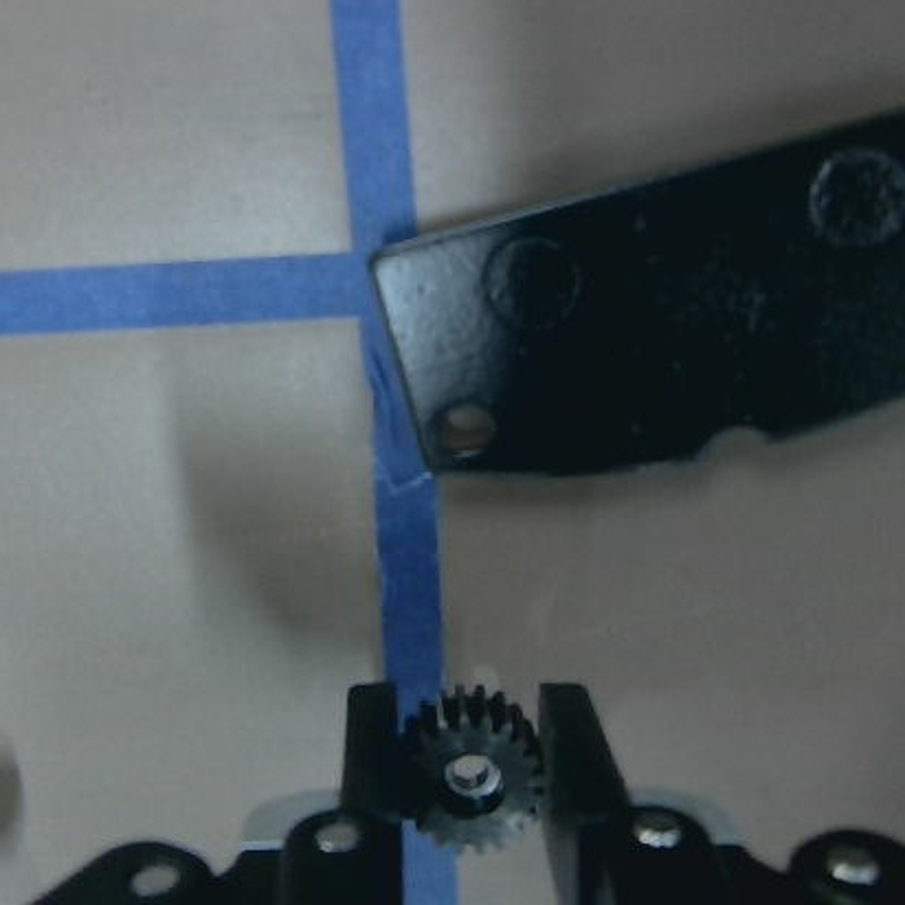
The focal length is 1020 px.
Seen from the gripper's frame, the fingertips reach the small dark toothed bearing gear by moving 0.00 meters right, 0.01 meters up and 0.01 meters back.
